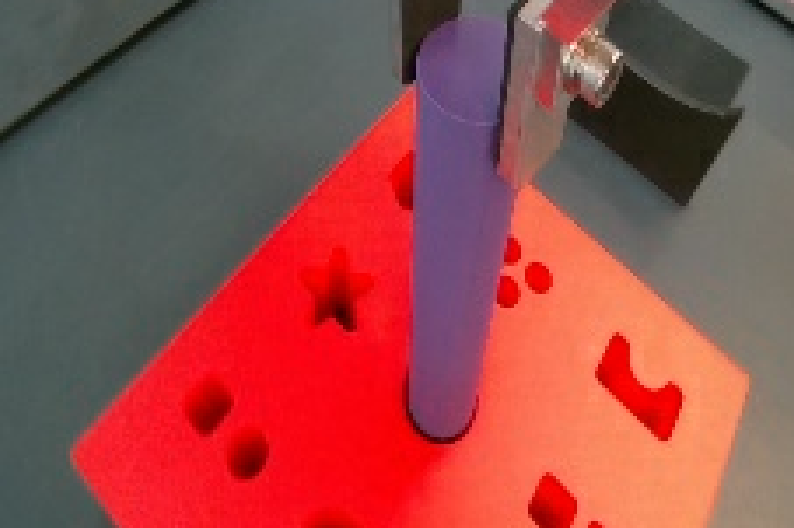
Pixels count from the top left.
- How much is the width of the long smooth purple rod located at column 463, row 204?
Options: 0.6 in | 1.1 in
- 1.1 in
